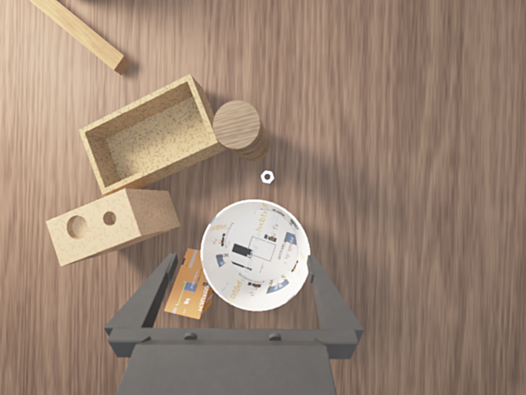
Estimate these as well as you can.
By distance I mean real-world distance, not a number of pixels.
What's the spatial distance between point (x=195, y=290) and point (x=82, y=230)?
12.9 cm

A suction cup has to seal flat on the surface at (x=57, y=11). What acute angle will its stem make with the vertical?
0°

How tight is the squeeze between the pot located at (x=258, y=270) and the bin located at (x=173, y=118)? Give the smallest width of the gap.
6.9 cm

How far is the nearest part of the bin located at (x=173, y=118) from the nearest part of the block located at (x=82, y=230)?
1.6 cm

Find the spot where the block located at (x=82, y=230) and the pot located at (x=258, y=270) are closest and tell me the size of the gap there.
5.0 cm

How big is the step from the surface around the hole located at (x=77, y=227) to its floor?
0.6 cm

